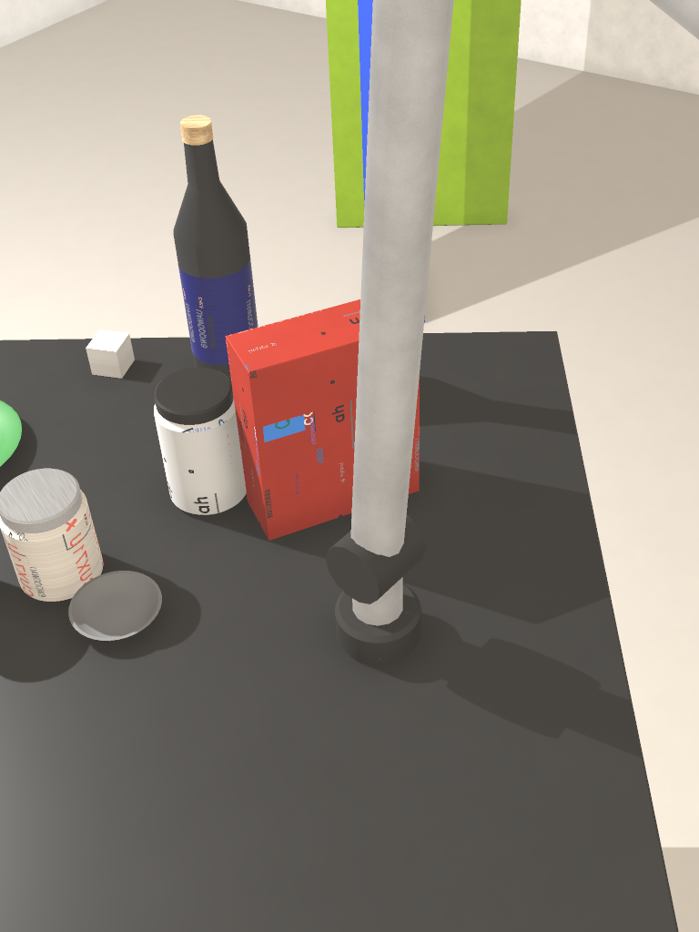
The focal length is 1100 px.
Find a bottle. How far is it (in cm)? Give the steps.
Location: (211, 253)
Edges: (177, 253), (248, 243)
Size in the image = sqrt((248 - 177)**2 + (253 - 243)**2) = 72 px
Physical size ~ 7.3 cm
Depth = focal length * physical size / size in the image = 1100 * 7.3 / 72 = 111.5 cm
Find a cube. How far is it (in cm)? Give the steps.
Location: (110, 353)
Edges: (86, 351), (133, 356)
Size in the image = sqrt((133 - 86)**2 + (356 - 351)**2) = 47 px
Physical size ~ 5.4 cm
Depth = focal length * physical size / size in the image = 1100 * 5.4 / 47 = 126.4 cm
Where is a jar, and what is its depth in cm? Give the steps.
Location: (199, 440)
Edges: (188, 368), (208, 514)
Size in the image = sqrt((208 - 188)**2 + (514 - 368)**2) = 147 px
Physical size ~ 14.3 cm
Depth = focal length * physical size / size in the image = 1100 * 14.3 / 147 = 107.0 cm
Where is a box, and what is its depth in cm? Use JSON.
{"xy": [300, 417], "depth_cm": 97.8}
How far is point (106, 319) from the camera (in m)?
2.94
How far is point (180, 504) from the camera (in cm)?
108.1
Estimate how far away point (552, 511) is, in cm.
107.3
